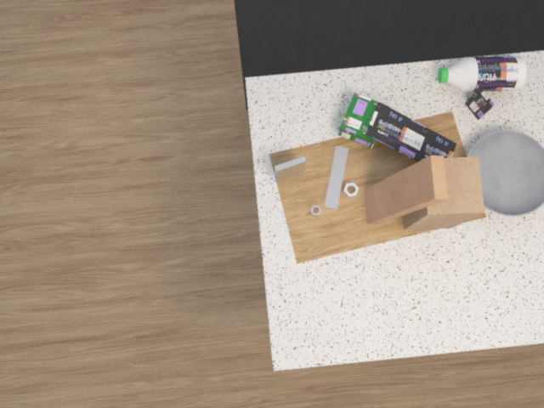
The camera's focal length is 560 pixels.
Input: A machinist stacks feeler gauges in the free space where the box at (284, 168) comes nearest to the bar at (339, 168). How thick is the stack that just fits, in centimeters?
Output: approximately 5.2 cm
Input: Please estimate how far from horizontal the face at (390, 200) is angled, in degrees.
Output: approximately 74 degrees
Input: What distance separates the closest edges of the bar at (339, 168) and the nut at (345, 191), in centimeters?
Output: approximately 0.6 cm
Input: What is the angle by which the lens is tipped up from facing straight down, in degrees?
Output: approximately 11 degrees
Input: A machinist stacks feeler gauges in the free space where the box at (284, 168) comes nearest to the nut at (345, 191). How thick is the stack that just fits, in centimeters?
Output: approximately 8.6 cm
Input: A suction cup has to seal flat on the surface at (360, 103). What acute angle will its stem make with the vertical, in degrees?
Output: approximately 0 degrees
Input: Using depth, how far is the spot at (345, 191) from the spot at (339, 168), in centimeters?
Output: approximately 5.1 cm
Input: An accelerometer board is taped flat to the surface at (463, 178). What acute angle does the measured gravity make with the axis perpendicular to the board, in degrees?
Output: approximately 0 degrees
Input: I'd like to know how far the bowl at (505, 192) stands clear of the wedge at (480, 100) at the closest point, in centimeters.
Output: approximately 4.2 cm
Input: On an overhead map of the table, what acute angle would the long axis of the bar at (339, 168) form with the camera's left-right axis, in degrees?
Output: approximately 78 degrees
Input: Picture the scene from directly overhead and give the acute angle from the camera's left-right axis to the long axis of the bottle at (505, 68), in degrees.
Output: approximately 2 degrees
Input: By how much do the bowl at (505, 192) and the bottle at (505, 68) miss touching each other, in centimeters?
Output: approximately 8.8 cm
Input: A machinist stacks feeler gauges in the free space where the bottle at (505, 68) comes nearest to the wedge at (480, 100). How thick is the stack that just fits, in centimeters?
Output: approximately 0.8 cm
